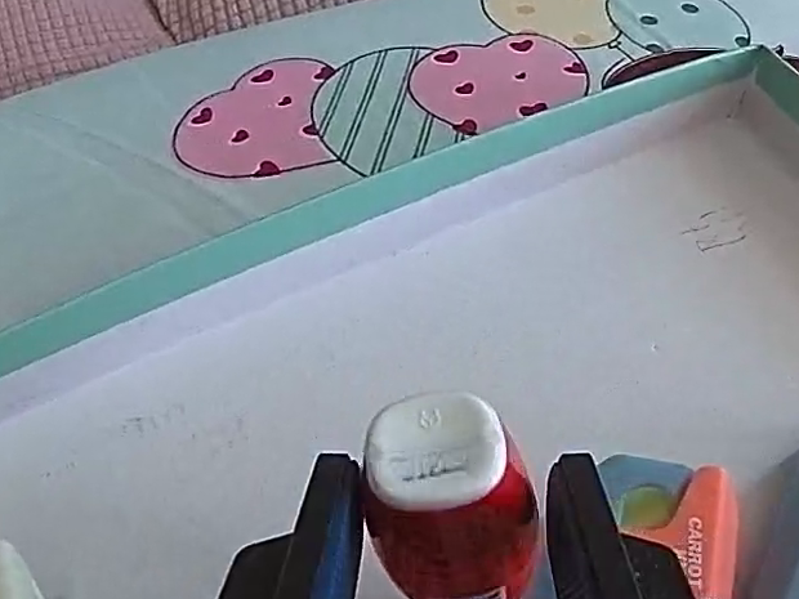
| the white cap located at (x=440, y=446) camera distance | 11.2 centimeters |
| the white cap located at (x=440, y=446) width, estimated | 2.1 centimeters |
